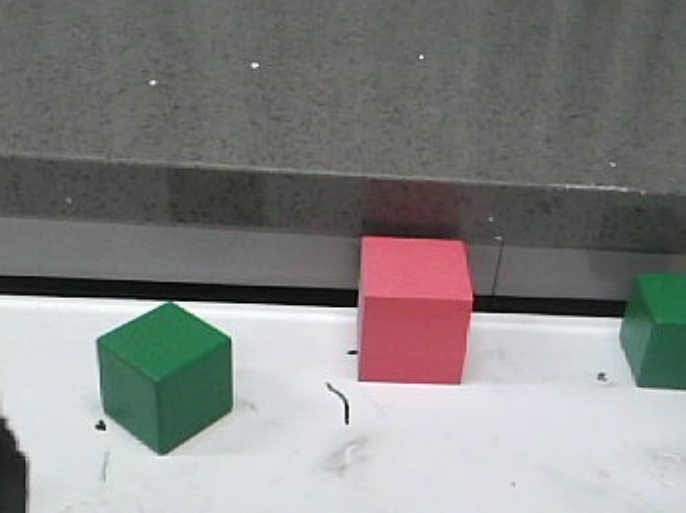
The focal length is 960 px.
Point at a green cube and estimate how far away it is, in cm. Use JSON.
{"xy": [165, 367], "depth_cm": 46.2}
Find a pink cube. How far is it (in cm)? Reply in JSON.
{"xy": [418, 279], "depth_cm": 52.3}
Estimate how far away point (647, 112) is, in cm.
65.6
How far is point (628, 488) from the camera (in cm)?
48.7
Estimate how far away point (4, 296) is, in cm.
57.8
